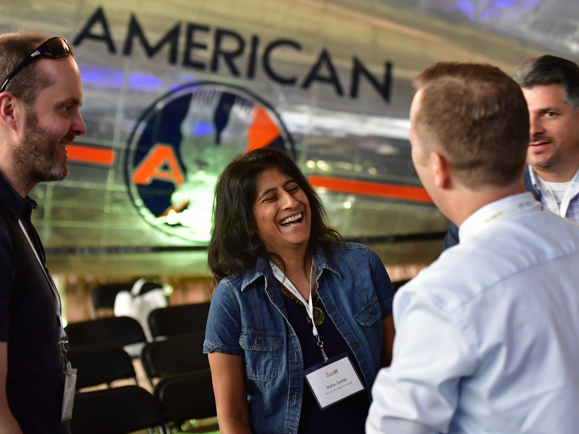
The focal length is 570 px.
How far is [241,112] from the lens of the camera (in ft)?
15.4

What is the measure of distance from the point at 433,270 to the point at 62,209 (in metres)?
4.06

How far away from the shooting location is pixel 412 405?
92cm

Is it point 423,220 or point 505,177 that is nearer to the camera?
point 505,177

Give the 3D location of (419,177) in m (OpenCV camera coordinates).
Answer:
(0.25, -0.08, 1.09)

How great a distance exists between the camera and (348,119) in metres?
5.07

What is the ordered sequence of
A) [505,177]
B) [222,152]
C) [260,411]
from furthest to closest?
[222,152] > [260,411] > [505,177]

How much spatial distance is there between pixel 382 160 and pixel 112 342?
2795mm

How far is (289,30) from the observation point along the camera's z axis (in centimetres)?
491

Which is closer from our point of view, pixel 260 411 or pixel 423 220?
pixel 260 411

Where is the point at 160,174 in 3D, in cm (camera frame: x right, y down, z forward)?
(-103, -34, 450)

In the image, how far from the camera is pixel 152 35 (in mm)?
4526

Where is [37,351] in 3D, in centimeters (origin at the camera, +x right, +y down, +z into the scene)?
(-60, 32, 133)

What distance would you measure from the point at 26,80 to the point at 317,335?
3.53 feet

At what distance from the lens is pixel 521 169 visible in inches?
41.3

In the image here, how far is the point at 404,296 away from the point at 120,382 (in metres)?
4.35

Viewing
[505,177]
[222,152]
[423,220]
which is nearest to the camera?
[505,177]

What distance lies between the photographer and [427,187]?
3.65 feet

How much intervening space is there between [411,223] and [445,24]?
194 cm

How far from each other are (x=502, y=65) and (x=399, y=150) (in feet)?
4.51

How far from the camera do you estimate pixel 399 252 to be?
549 centimetres

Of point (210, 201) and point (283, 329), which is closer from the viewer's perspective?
point (283, 329)

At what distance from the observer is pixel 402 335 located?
3.17 ft
